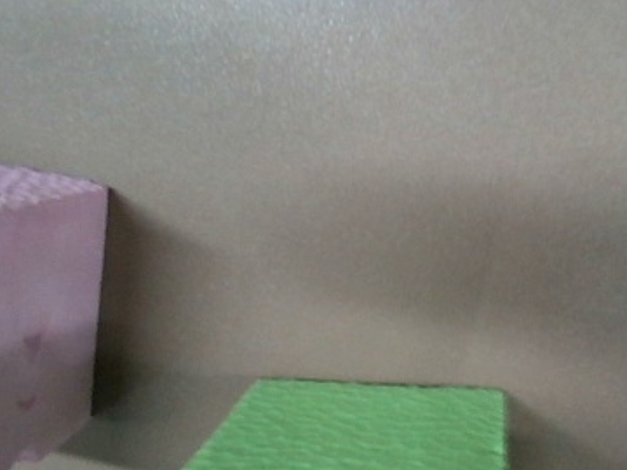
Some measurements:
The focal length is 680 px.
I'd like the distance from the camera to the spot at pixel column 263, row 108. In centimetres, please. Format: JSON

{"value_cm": 15.5}

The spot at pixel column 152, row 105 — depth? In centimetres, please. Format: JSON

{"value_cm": 16.1}

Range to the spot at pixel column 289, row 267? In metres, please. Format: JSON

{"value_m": 0.160}

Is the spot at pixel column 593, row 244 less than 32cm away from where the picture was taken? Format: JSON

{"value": true}

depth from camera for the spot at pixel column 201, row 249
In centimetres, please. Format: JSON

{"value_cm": 16.4}

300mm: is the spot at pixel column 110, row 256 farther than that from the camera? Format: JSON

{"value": false}

